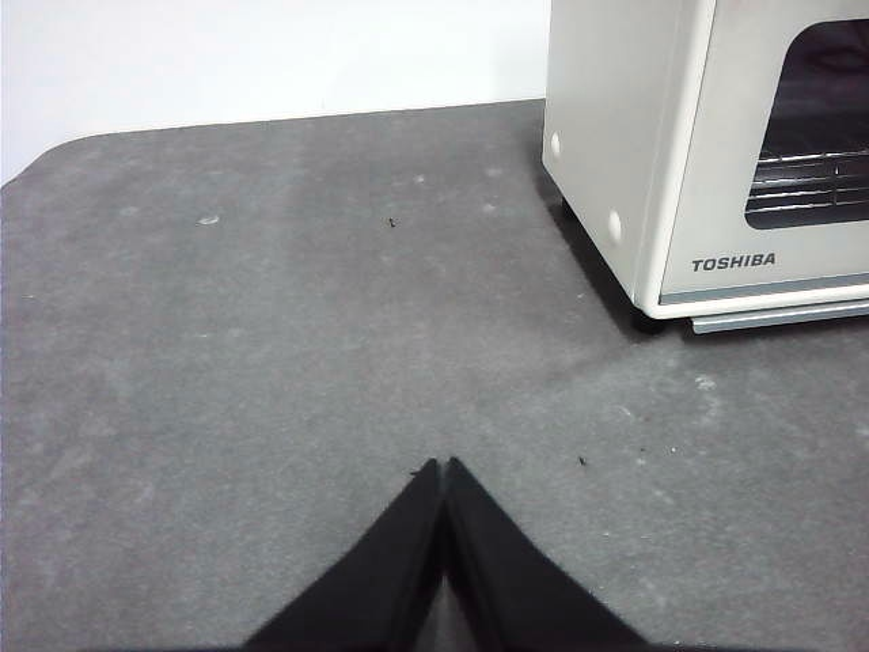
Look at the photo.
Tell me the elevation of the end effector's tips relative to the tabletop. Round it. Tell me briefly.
The tips are 11 cm up.

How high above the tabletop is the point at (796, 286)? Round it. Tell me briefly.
It's 4 cm up.

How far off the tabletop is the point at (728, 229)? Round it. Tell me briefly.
Its height is 7 cm.

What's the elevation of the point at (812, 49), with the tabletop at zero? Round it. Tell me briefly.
Its height is 15 cm.

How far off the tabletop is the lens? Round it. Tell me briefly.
The camera is at 21 cm.

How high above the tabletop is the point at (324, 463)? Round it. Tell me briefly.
It's 0 cm up.

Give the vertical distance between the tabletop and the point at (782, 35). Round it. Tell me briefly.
Its height is 16 cm.

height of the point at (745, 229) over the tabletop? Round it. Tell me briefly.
It's 7 cm up.

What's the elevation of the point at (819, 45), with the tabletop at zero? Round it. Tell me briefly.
Its height is 15 cm.

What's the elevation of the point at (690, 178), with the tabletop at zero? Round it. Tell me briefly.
It's 10 cm up.

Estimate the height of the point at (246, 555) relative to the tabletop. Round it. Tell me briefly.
It's 0 cm up.

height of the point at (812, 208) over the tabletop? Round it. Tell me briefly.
It's 8 cm up.

